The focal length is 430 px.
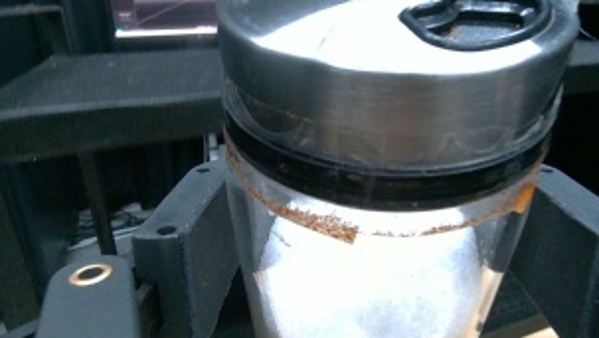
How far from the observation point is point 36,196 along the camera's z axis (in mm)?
1629

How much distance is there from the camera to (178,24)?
185.8 cm

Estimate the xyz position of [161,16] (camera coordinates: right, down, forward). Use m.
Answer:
(-0.577, -0.638, 1.824)

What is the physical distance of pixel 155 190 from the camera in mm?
2329

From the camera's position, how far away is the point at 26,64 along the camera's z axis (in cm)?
169.8

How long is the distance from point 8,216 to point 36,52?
202.7cm

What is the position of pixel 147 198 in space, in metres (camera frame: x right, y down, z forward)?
(-0.804, 0.157, 2.335)

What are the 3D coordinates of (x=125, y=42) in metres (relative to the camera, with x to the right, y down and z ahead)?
(-0.719, -0.526, 1.817)

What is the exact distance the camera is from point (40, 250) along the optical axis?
1638 millimetres

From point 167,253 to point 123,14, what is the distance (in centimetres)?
194.0

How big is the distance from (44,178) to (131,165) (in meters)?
0.54

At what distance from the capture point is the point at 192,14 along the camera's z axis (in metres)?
1.87

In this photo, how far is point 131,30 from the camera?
1.80 metres

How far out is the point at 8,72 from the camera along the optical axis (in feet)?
4.95

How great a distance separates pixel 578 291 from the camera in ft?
0.24

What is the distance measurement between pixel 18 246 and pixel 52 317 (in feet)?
0.35
